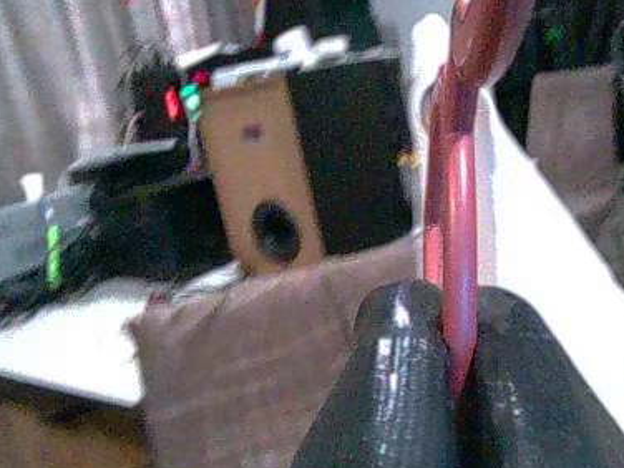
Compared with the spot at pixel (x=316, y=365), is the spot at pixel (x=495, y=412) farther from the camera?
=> no
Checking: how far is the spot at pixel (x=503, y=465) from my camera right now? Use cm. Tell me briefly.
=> 6 centimeters or so.
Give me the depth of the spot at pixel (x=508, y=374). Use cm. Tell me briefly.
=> Close to 7 centimeters.
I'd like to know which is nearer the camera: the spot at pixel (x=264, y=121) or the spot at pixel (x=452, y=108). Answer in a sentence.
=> It's the spot at pixel (x=452, y=108).
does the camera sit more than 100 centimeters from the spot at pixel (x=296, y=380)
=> no
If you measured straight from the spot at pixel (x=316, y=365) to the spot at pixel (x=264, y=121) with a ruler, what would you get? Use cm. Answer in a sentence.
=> It's about 59 centimeters.
